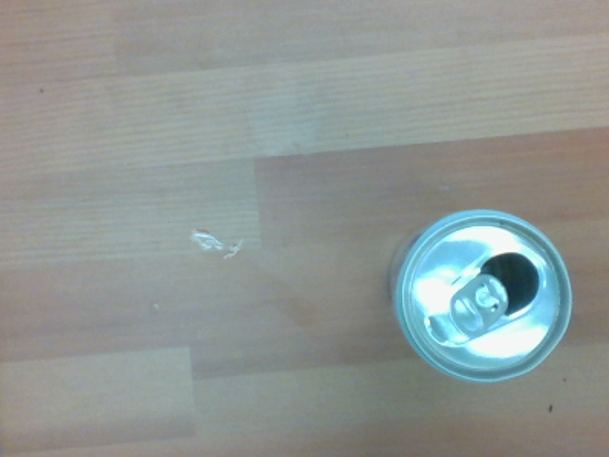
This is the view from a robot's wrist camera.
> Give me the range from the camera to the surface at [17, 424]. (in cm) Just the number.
44.8
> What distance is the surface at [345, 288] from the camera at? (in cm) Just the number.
44.1
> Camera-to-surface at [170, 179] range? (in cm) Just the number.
44.5
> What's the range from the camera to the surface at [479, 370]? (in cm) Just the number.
31.3
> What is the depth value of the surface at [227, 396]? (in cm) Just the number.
44.3
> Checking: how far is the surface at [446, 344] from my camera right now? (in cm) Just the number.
31.7
